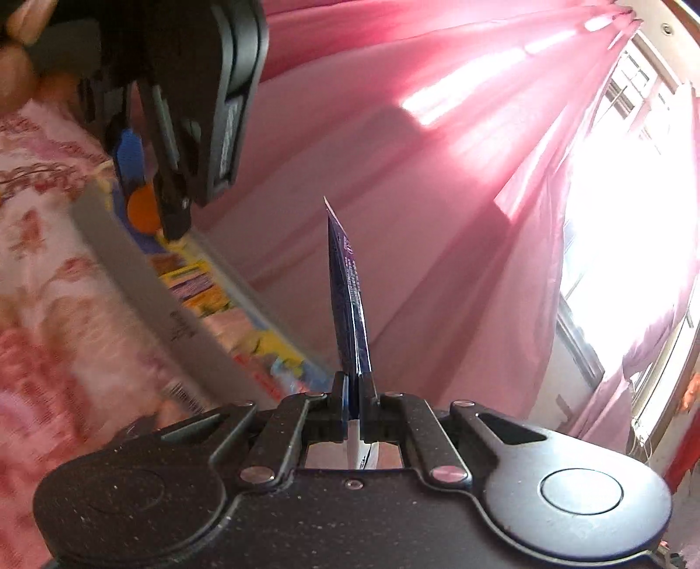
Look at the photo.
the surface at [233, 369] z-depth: 21.8 cm
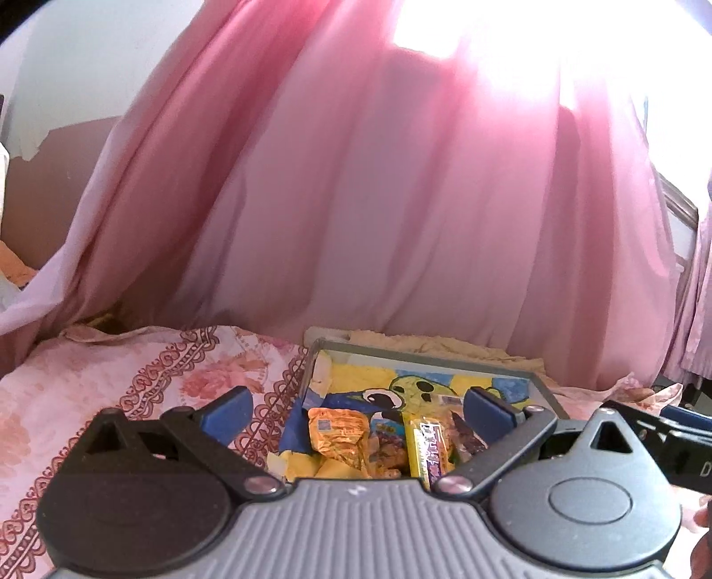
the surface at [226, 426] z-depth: 10.6 cm
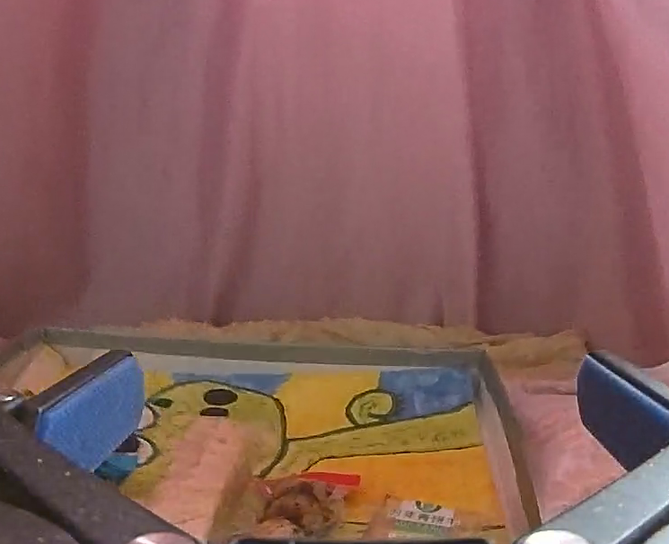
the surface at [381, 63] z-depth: 53.4 cm
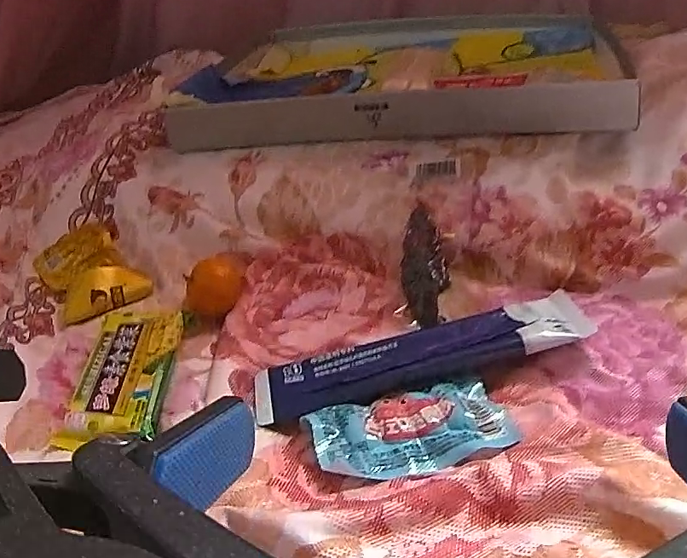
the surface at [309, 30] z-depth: 65.0 cm
